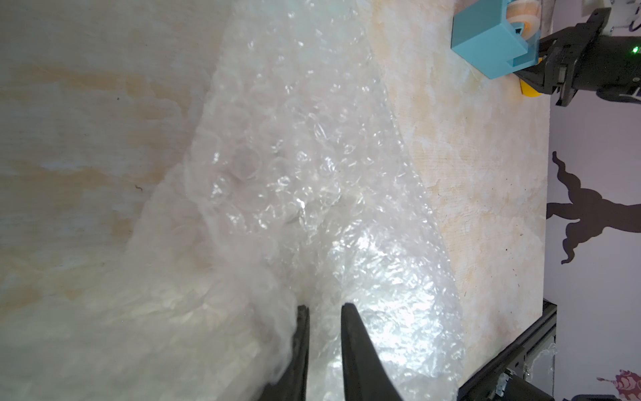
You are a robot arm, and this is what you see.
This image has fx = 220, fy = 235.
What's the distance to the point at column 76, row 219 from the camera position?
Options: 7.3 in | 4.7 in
4.7 in
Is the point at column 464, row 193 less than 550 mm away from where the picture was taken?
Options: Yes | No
Yes
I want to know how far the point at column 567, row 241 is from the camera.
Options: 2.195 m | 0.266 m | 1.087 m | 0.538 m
0.538 m
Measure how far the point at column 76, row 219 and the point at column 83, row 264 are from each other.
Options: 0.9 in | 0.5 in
0.9 in
